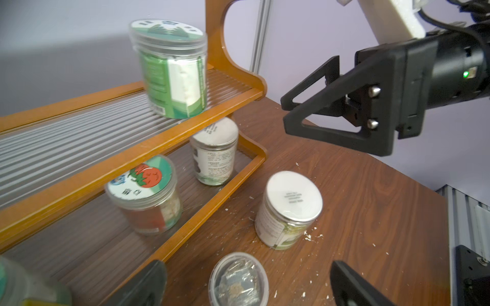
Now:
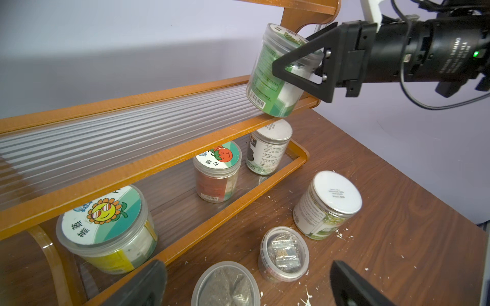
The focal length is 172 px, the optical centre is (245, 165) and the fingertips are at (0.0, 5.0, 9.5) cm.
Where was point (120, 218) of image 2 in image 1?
out of view
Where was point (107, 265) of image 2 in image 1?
out of view
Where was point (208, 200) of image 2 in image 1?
[146, 234]
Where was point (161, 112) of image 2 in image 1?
[40, 138]
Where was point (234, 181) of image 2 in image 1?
[173, 205]
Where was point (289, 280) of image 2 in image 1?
out of view
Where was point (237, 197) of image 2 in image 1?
[185, 219]
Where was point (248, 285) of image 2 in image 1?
out of view
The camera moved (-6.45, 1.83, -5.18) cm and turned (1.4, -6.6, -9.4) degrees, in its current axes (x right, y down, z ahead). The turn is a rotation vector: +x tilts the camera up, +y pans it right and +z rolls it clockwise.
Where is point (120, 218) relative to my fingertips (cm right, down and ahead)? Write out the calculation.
Same point in image 1: out of view, so can't triangulate
Depth by eye ≈ 19.6 cm
Right of the camera ≈ -14.3 cm
Down from the camera ≈ 5.6 cm
From the fingertips = (right, down, depth) - fingertips = (-14.3, 5.6, 19.6) - (0.0, 5.0, 9.5) = (-14.3, 0.6, 10.1) cm
Between the fingers? no
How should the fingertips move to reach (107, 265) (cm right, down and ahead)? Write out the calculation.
Same point in image 1: out of view, so can't triangulate
Depth by eye ≈ 20.6 cm
Right of the camera ≈ -16.7 cm
Down from the camera ≈ 11.1 cm
From the fingertips = (right, down, depth) - fingertips = (-16.7, 11.1, 20.6) - (0.0, 5.0, 9.5) = (-16.7, 6.1, 11.1) cm
Between the fingers? no
